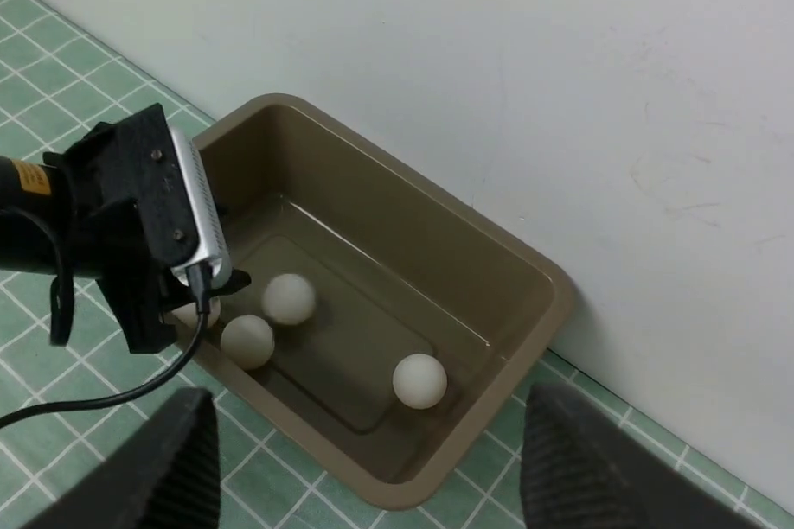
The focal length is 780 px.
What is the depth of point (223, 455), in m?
0.55
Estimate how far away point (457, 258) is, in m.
0.61
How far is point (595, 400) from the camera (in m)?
0.61
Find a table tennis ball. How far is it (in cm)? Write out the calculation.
Position in the image: (420, 373)
Edges: (400, 362), (438, 400)
Size in the image = √((438 - 400)² + (400 - 362)²) = 54 px
Physical size ≈ 3.9 cm
Distance from the camera = focal length × physical size / size in the image = 780 × 3.9 / 54 = 56.3 cm
